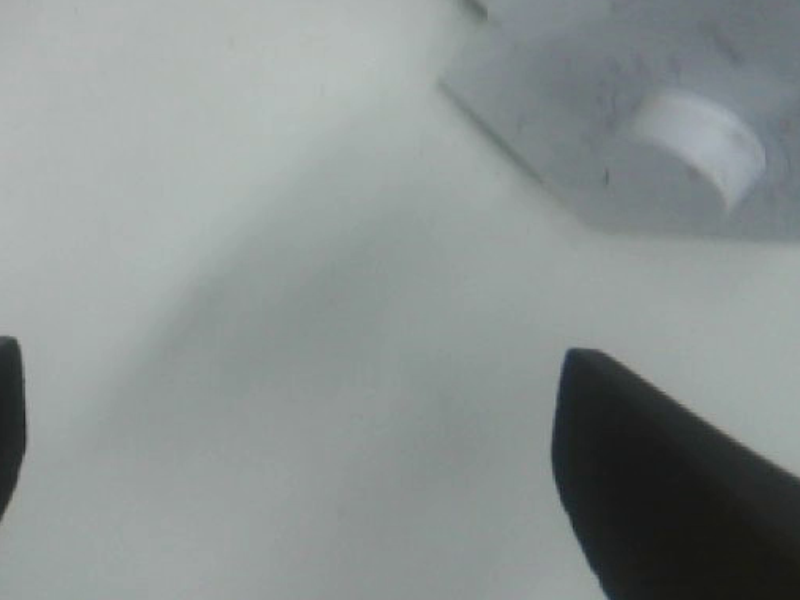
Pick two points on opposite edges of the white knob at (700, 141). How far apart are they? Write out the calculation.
Actual size ≈ 1.7 cm
Endpoints: (683, 163), (727, 107)
Size in pixels = √((727 − 683)² + (163 − 107)²) = 71 px
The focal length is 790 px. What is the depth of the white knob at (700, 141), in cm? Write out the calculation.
Depth = focal length × actual size / size in pixels = 790 × 1.7 / 71 = 18.9 cm
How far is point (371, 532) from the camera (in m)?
0.292
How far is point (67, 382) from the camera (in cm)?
26.8
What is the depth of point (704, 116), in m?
0.194
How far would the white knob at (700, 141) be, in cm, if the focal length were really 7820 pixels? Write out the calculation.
Depth = focal length × actual size / size in pixels = 7820 × 1.7 / 71 = 187.2 cm
